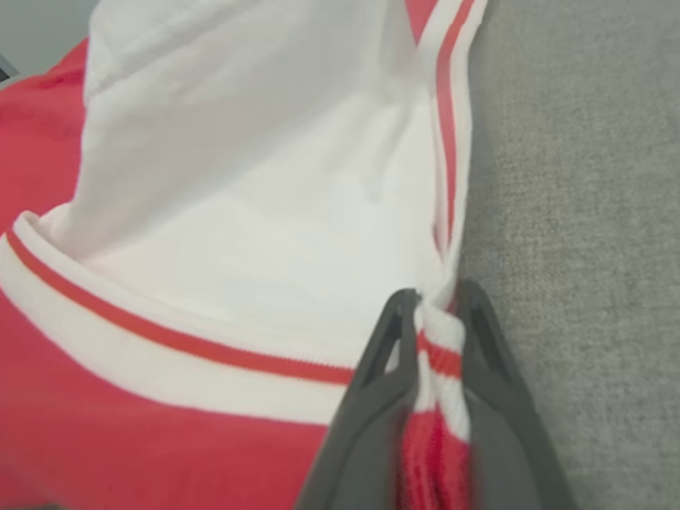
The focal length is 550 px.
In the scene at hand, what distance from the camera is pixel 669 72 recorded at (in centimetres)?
12.1

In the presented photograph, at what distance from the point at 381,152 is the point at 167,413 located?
0.241ft

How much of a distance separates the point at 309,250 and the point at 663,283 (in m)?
0.07

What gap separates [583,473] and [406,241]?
5.5 centimetres

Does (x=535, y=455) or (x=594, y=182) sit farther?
(x=594, y=182)

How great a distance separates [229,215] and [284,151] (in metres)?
0.02

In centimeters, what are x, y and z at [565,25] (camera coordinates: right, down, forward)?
(6.6, -6.7, 15.1)

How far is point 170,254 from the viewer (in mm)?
147

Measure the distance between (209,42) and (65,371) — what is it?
3.28 inches

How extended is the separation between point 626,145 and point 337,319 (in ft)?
0.24

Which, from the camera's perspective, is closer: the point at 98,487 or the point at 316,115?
the point at 98,487

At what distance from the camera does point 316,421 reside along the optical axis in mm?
100

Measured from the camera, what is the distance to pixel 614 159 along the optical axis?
0.368 feet

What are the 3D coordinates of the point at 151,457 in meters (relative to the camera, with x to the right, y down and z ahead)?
(-0.035, 0.038, 0.109)

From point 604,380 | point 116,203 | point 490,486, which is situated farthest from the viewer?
point 116,203

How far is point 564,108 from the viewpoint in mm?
129

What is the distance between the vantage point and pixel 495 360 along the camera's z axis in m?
0.08

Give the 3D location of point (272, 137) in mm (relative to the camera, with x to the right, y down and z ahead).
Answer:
(-17, -30, 143)

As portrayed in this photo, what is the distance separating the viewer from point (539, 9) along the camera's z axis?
0.16m

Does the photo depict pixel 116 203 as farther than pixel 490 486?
Yes

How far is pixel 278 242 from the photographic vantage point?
13.3cm

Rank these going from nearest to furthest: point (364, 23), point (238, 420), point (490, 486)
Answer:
1. point (490, 486)
2. point (238, 420)
3. point (364, 23)

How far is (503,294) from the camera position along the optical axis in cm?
10.5
